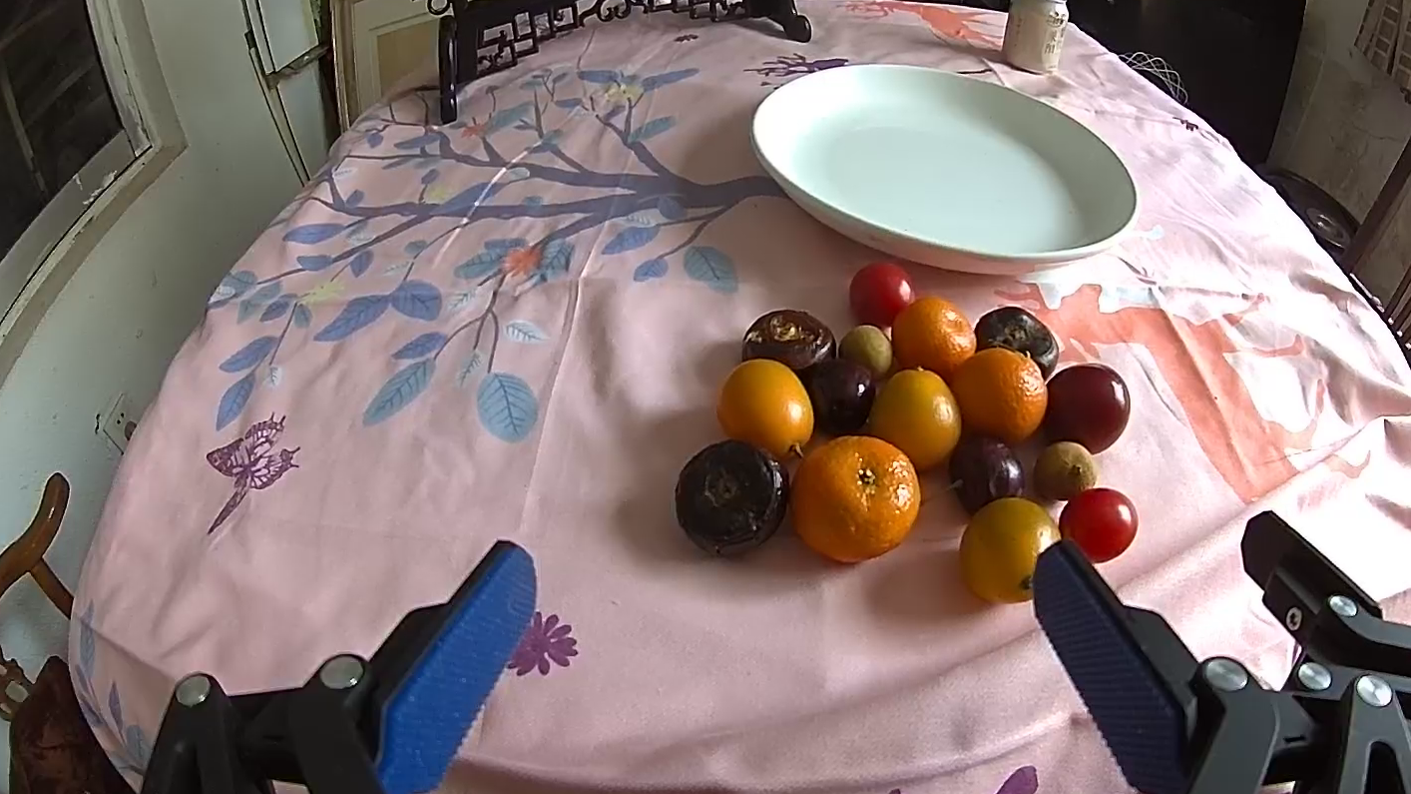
Prompt: What's the z-distance of the dark purple round fruit at (733, 485) from the camera?
Response: 20.8 centimeters.

Prompt: Not the length, the width: how wide is the dark purple round fruit at (733, 485)?
Response: 3.9 centimeters.

Prompt: The white plate is how far from the camera?
Response: 39.0 centimeters.

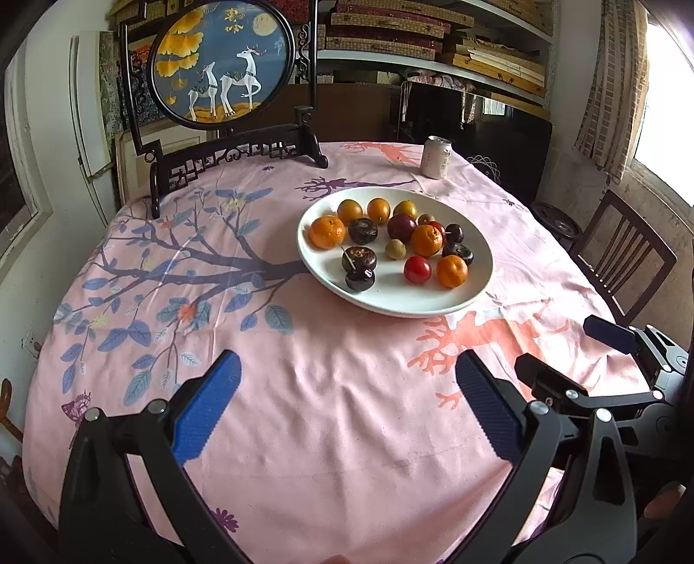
Prompt: What's the z-distance of the dark brown wrinkled fruit at (362, 257) from the camera?
Response: 29.0 centimeters.

Prompt: Not the length, the width: how wide is the red tomato at (417, 271)?
Response: 3.1 centimeters.

Prompt: The plate at (394, 296) is how far from the camera?
Response: 29.1 centimeters.

